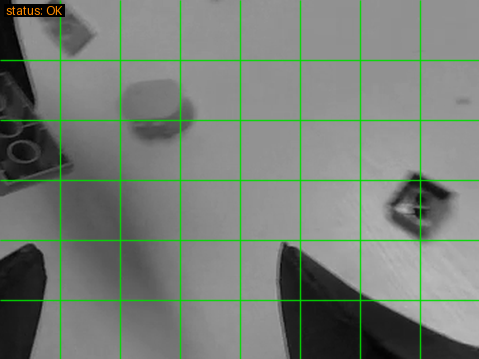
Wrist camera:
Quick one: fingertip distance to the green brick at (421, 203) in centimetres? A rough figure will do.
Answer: 28 cm
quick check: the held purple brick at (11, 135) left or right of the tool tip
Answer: Left
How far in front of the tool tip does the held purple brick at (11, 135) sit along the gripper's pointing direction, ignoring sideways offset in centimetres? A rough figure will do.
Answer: 10 cm
